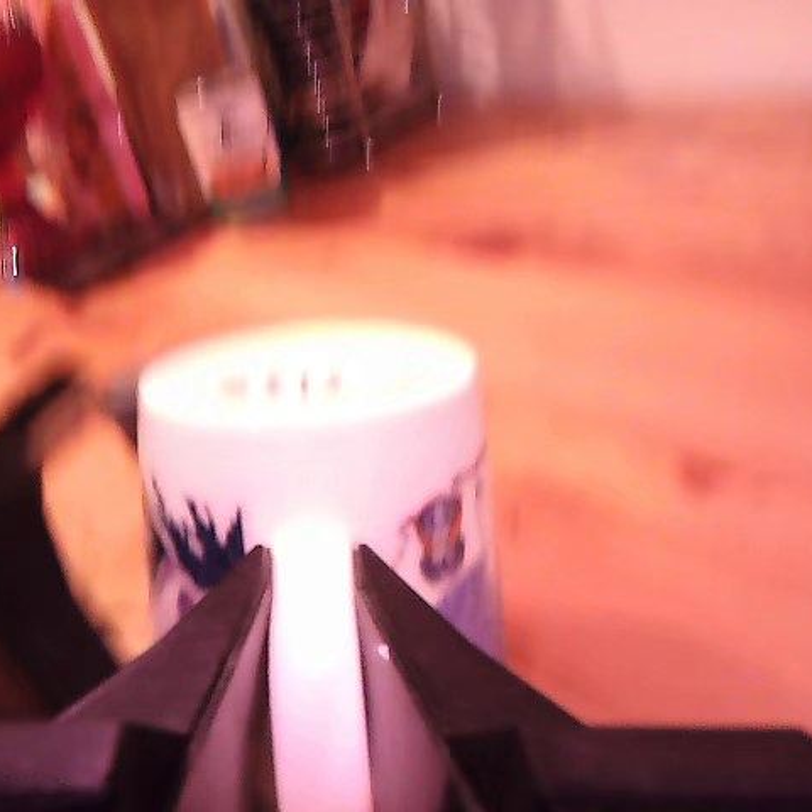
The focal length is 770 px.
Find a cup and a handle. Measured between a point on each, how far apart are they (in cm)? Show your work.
Cup: at (308, 440), depth ≈ 13.4 cm
Handle: at (315, 672), depth ≈ 10.9 cm
Gap in the image plane ≈ 3.2 cm
Depth gap = 13.4 − 10.9 = 2.5 cm
Distance = √(gap in the image plane² + depth gap²) = √(3.2² + 2.5²) = 4.1 cm
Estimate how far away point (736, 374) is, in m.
0.261
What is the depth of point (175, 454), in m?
0.144
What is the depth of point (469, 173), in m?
0.481
